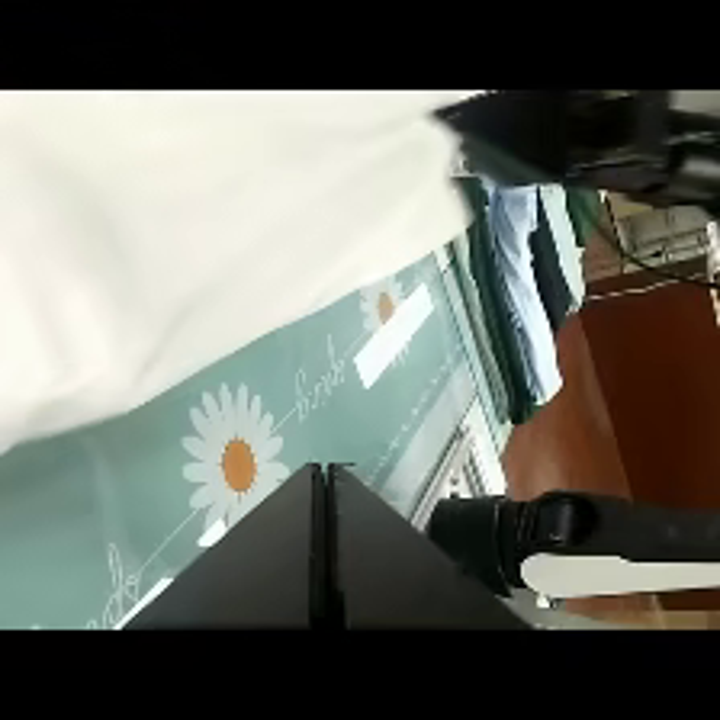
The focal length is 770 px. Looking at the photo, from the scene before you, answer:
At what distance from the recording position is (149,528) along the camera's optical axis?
1.544ft

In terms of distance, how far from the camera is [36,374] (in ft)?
1.356

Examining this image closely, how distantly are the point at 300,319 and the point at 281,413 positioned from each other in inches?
3.67

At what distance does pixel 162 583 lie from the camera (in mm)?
472

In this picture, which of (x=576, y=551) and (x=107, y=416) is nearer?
(x=107, y=416)

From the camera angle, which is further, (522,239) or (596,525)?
(522,239)

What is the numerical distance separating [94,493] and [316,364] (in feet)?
0.911

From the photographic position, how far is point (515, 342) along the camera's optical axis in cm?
107.1

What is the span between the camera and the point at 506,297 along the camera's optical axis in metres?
1.058

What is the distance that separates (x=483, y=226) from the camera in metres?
1.030

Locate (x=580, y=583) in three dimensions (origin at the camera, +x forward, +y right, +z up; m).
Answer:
(0.677, 0.215, -0.185)

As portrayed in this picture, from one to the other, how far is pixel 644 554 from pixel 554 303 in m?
0.748

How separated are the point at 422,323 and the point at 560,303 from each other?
53.4 cm

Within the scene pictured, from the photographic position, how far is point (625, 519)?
2.153 feet

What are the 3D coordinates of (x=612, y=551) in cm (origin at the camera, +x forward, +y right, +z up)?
(64.9, 23.3, -15.1)

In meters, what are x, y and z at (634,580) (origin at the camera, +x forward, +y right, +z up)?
(0.648, 0.252, -0.175)

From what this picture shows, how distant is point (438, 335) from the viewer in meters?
0.932

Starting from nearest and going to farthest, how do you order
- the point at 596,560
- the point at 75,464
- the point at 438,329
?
the point at 75,464, the point at 596,560, the point at 438,329

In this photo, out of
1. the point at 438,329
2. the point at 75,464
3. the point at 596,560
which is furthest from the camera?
the point at 438,329

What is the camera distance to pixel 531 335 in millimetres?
1094

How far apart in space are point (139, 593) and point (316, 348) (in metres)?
0.290

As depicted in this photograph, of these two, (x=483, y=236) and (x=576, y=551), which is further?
(x=483, y=236)

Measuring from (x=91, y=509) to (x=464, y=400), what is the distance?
2.009 ft
